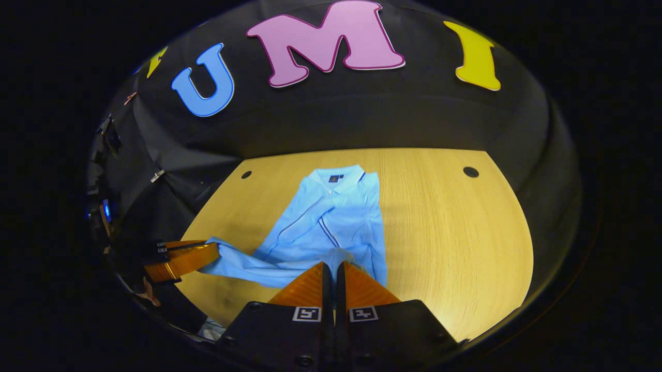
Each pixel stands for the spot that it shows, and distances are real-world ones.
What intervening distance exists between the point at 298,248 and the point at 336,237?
0.287ft

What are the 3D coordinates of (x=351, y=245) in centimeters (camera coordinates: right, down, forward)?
(4.0, 12.4, 31.1)

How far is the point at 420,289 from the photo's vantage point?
21.1 cm

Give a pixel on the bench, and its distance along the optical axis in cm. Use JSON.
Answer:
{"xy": [450, 227], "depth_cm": 28.2}

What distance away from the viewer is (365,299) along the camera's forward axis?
3.09 inches

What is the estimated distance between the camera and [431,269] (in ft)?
0.763

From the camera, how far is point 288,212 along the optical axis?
423mm

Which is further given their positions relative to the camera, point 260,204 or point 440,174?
point 260,204

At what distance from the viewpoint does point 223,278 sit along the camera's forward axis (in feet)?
0.981

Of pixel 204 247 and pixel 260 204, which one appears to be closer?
pixel 204 247

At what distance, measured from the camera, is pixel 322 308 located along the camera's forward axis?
2.75 inches

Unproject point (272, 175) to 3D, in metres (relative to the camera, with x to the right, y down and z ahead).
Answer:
(-0.225, -0.063, 0.595)

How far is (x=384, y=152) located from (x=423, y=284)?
18.67 inches

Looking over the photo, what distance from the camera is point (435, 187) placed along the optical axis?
376 millimetres

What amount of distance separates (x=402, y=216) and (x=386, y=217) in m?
0.037

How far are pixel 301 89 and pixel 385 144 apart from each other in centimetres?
34.8

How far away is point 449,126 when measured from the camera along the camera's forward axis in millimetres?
396

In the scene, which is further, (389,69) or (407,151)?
(407,151)
